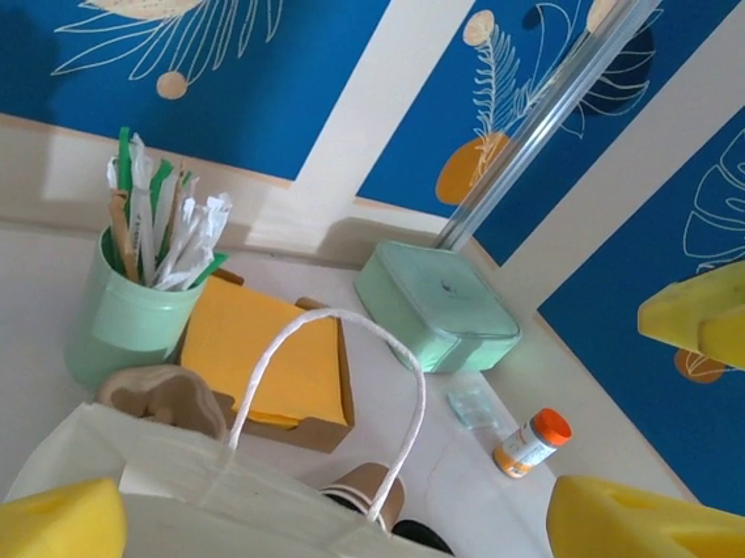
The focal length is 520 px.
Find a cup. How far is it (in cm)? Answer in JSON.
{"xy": [130, 324], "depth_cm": 46.8}
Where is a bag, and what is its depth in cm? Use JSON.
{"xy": [231, 540], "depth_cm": 27.5}
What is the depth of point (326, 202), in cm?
87.1
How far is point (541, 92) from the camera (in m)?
0.885
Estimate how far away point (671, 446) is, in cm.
74.8
